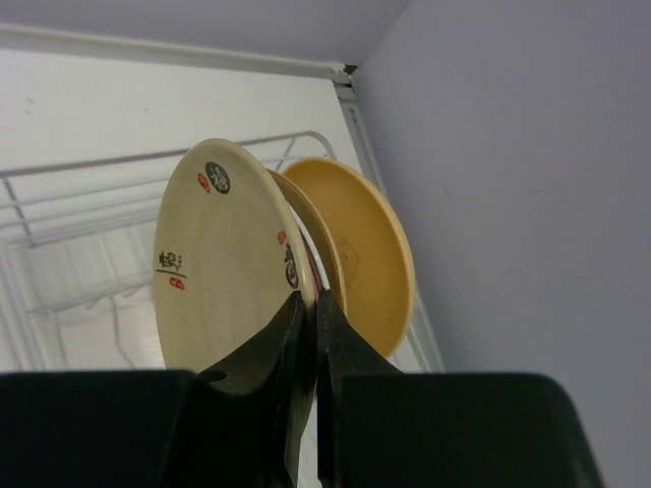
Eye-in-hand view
more remote of the side wall located at (x=509, y=153) and the plain tan plate located at (x=371, y=244): side wall
the small beige patterned plate located at (x=219, y=254) camera distance (inches): 8.2
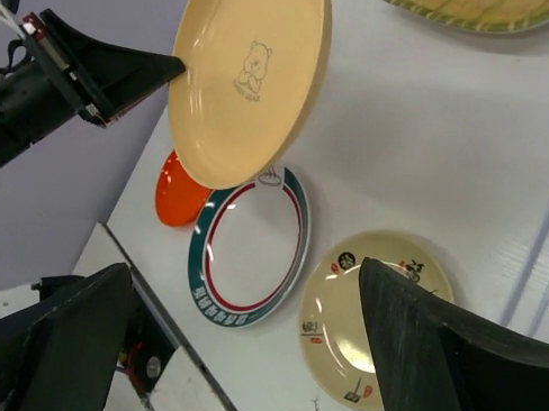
more remote of the spot at pixel (x=348, y=292) and the tan plate located at (x=253, y=64): spot at pixel (x=348, y=292)
the spot at pixel (x=426, y=186) camera distance (inches): 15.7
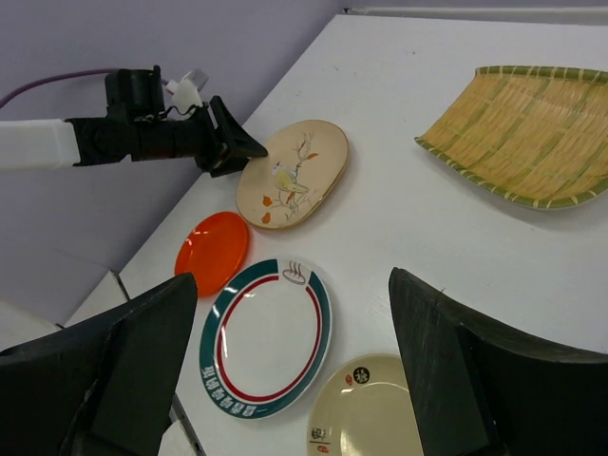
more remote of the spot at pixel (x=532, y=142) and the floral plate located at (x=295, y=177): floral plate located at (x=295, y=177)
the spot at pixel (x=188, y=431) camera distance (inches): 18.6
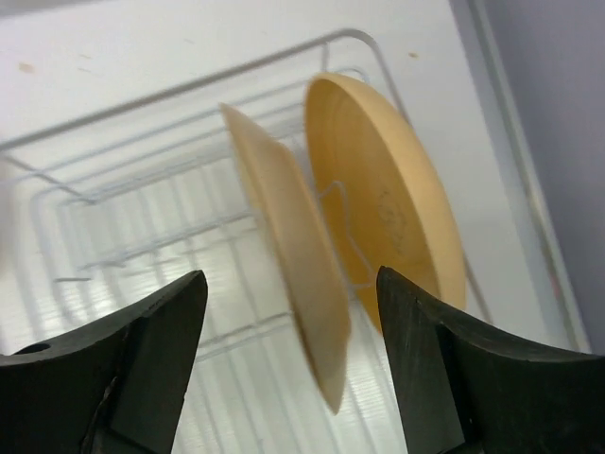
more remote of the upright floral plate located at (x=284, y=246) and the spot at pixel (x=68, y=399): upright floral plate located at (x=284, y=246)
the spot at pixel (x=142, y=84) camera distance (inches): 14.7
